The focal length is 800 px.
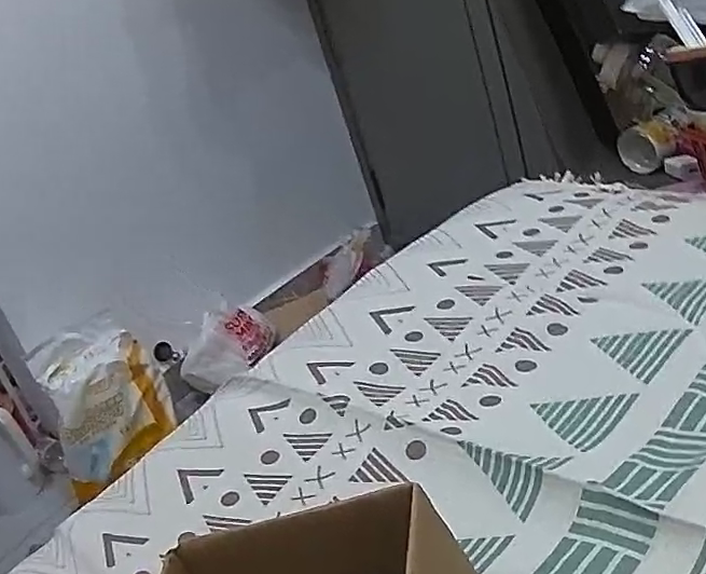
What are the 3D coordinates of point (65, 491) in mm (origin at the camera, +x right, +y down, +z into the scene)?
(-588, 384, 1515)

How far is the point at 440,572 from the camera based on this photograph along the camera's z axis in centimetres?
35.3

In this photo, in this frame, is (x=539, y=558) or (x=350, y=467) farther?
(x=350, y=467)

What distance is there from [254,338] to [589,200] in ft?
3.076

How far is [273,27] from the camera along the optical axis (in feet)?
5.731

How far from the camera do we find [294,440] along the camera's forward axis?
24.55 inches

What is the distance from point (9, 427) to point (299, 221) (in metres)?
0.788

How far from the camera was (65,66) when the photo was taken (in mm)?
1462

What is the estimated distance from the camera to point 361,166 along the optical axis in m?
1.957

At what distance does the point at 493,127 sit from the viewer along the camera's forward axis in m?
1.598

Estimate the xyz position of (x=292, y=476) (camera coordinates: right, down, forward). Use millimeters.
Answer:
(-46, 140, 591)

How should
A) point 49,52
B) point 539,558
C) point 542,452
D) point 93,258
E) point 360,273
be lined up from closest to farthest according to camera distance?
point 539,558 < point 542,452 < point 49,52 < point 93,258 < point 360,273

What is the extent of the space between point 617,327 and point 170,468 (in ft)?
1.262

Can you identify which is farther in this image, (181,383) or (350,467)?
(181,383)

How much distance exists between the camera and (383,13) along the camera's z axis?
1.661 metres

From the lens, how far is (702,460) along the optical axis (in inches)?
17.33

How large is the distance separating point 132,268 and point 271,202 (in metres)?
0.363

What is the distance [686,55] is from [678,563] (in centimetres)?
51.9

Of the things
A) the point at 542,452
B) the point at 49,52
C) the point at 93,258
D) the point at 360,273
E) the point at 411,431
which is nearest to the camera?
the point at 542,452

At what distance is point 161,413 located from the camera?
1457 millimetres

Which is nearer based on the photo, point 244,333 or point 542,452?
point 542,452

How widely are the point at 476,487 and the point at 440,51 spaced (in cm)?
126.0

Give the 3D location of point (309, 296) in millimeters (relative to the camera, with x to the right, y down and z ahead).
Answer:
(-95, 19, 1788)
